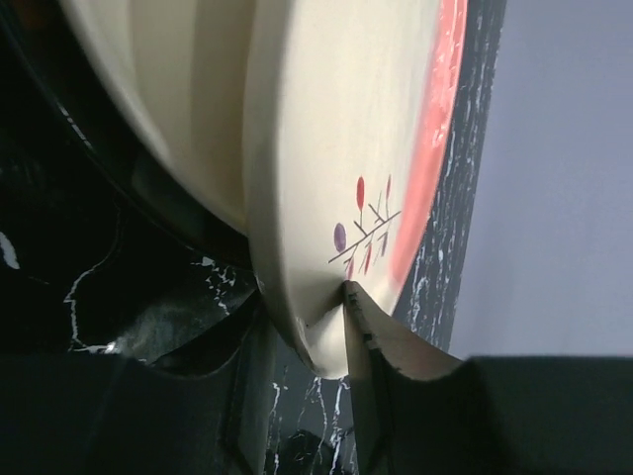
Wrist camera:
**Question:** I'm checking: pixel (453, 333) further than 1000 mm from the camera? Return JSON.
**Answer:** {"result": false}

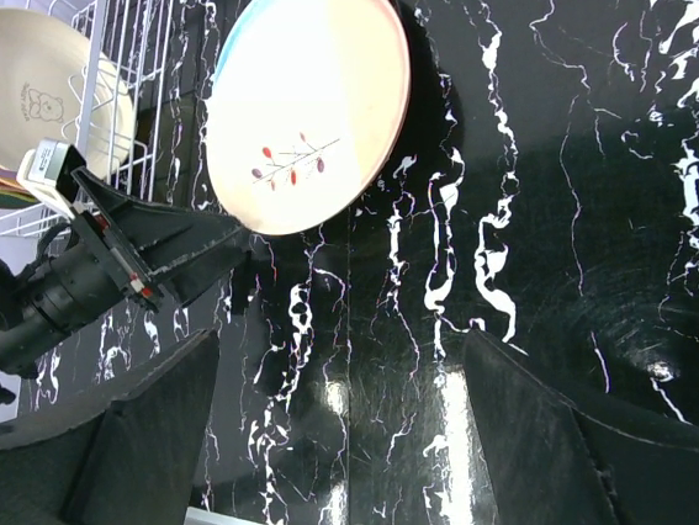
**Question:** I'm checking: pixel (517, 344) further than 600 mm from the camera? Return JSON.
**Answer:** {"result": false}

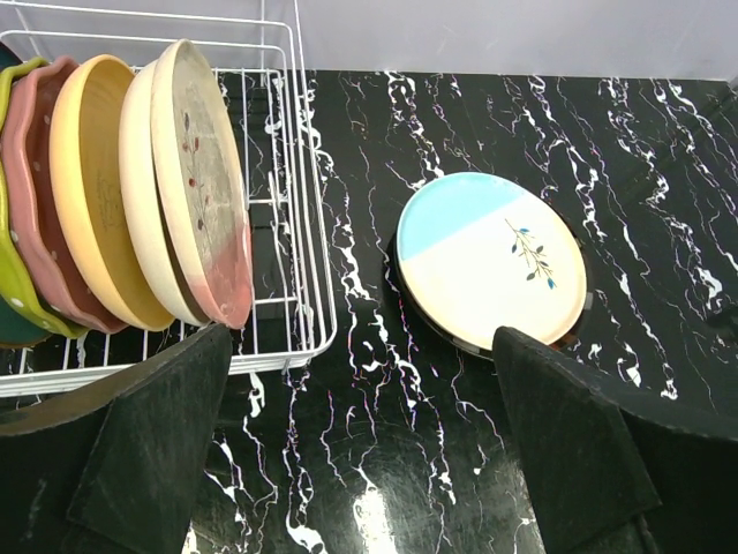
**Question:** I'm checking: pixel (421, 192) further than 600 mm from the camera? Return JSON.
**Answer:** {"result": false}

